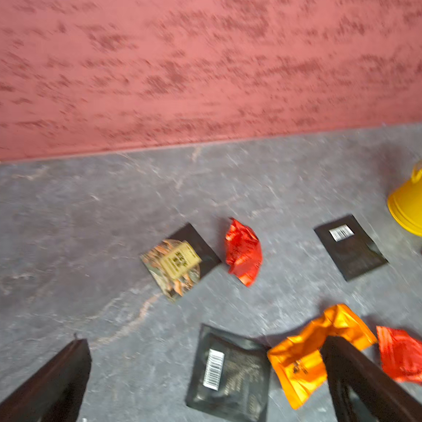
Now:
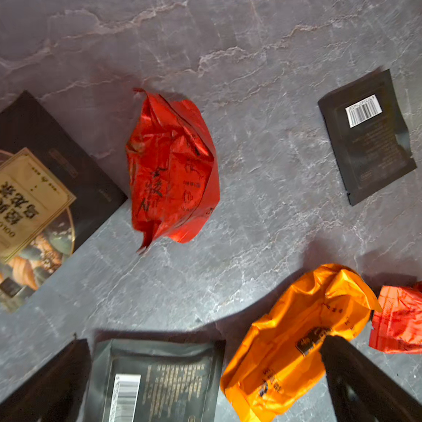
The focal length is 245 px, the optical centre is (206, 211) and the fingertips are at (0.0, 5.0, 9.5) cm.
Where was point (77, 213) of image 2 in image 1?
[201, 266]
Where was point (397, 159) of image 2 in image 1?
[372, 257]
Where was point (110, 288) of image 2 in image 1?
[211, 303]
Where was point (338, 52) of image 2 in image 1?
[320, 208]
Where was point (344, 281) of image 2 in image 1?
[343, 314]
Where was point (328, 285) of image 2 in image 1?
[334, 318]
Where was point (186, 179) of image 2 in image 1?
[248, 249]
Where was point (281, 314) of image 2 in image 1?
[306, 335]
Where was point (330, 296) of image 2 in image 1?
[338, 327]
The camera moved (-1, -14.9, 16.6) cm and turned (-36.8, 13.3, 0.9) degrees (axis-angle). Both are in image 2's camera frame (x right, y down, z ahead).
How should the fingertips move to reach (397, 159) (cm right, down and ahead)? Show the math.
Same point in image 1: (372, 257)
Lens distortion: small
Corrected for the turn = (372, 257) rotated by (36.8, -13.3, -0.9) degrees = (308, 92)
Parallax in x = 308 - 397 = -89 px
Pixels from centre = 308 - 206 = 102 px
Depth = (focal length * move right - pixels from centre * move ahead) / parallax = (245 * (-1) - 102 * 16.6) / (-89) = (-245 - 1693.2) / (-89) = -1938.2 / (-89) = 21.8 cm
Right of the camera ≈ 17.1 cm
Down from the camera ≈ -4.4 cm
From the fingertips = (right, down, depth) - fingertips = (17.1, -4.4, 21.8) - (0.0, 5.0, 9.5) = (17.1, -9.4, 12.3) cm
Between the fingers? no
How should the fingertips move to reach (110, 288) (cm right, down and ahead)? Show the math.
Same point in image 1: (211, 303)
Lens distortion: small
Corrected for the turn = (211, 303) rotated by (36.8, -13.3, -0.9) degrees = (152, 140)
Parallax in y = 140 - 288 = -148 px
Pixels from centre = 140 - 211 = -71 px
Depth = (focal length * move down - pixels from centre * move ahead) / parallax = (245 * (-14.9) - (-71) * 16.6) / (-148) = (-3650.5 - (-1178.6)) / (-148) = -2471.9 / (-148) = 16.7 cm
Right of the camera ≈ -6.6 cm
Down from the camera ≈ 4.9 cm
From the fingertips = (right, down, depth) - fingertips = (-6.6, 4.9, 16.7) - (0.0, 5.0, 9.5) = (-6.6, -0.1, 7.2) cm
Between the fingers? no
